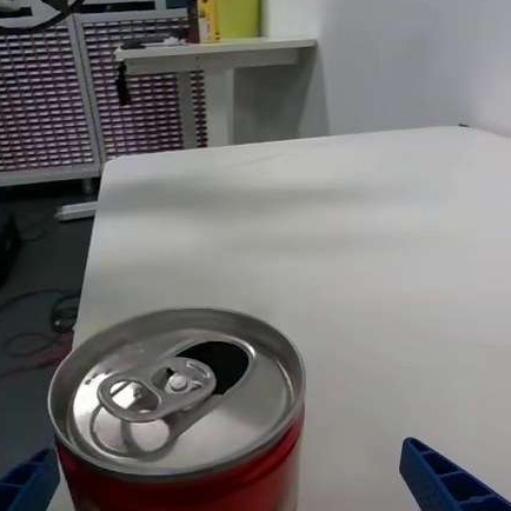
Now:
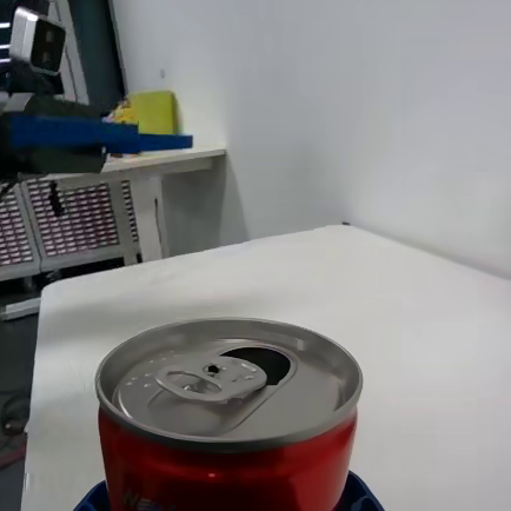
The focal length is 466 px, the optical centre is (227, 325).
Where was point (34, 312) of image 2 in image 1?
[91, 215]
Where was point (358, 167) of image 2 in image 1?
[495, 50]
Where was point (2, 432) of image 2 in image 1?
[52, 329]
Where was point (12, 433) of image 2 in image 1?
[61, 331]
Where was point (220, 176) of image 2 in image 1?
[305, 73]
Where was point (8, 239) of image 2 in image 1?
[70, 137]
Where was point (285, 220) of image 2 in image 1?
[379, 125]
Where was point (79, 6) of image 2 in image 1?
out of view
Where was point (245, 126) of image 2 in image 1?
[346, 7]
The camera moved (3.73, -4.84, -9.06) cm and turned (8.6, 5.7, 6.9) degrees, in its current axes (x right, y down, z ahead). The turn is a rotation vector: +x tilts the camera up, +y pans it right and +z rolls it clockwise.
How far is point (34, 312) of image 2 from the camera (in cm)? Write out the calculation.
Same point in image 1: (91, 215)
Lens distortion: small
Without the rotation = (91, 215) rotated by (-8.6, -5.7, -6.9) degrees = (34, 304)
Disparity in y = 304 − 312 = -8 px, too small to triangulate
Depth by eye ≈ 303.4 cm
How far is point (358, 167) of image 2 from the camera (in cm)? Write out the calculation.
Same point in image 1: (495, 50)
Lens distortion: too large to triangulate
Depth by eye ≈ 88.8 cm
